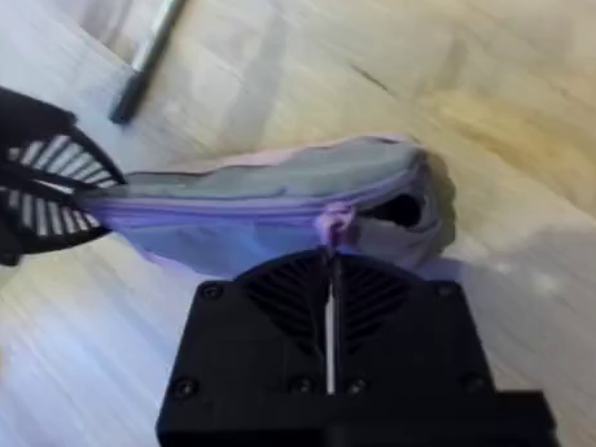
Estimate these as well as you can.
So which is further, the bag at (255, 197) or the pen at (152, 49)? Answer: The pen is the more distant one.
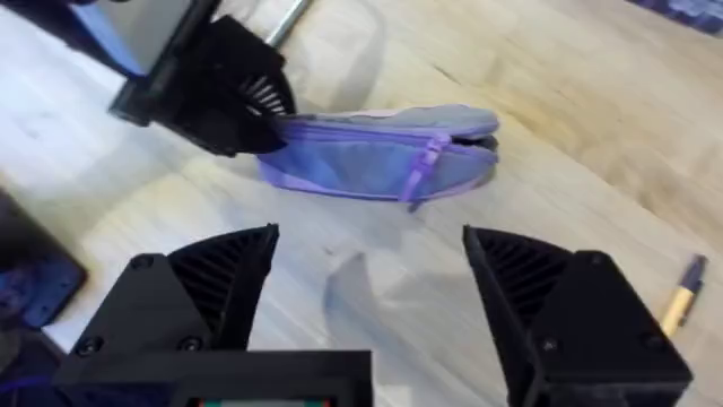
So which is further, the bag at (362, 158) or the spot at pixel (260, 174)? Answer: The spot at pixel (260, 174) is the more distant one.
